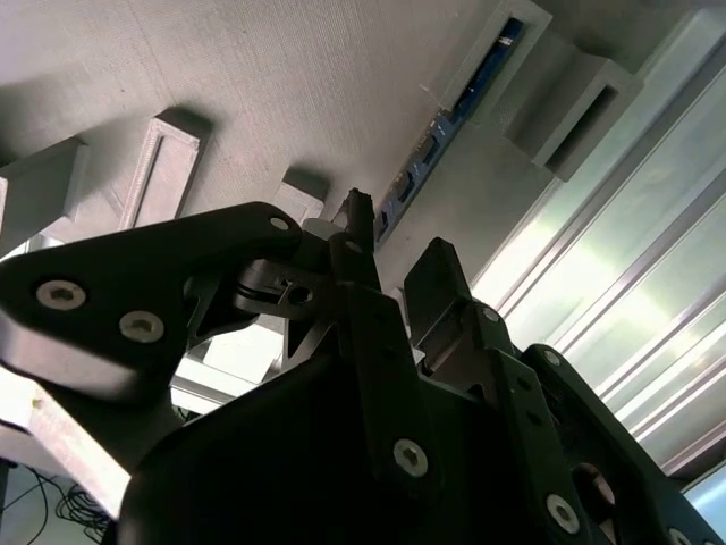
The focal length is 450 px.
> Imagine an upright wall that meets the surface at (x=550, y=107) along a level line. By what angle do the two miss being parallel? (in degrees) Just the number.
1
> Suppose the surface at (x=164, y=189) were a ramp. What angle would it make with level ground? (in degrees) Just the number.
4
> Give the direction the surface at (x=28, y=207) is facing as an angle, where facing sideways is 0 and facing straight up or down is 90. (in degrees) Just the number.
3
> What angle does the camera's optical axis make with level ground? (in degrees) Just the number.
58
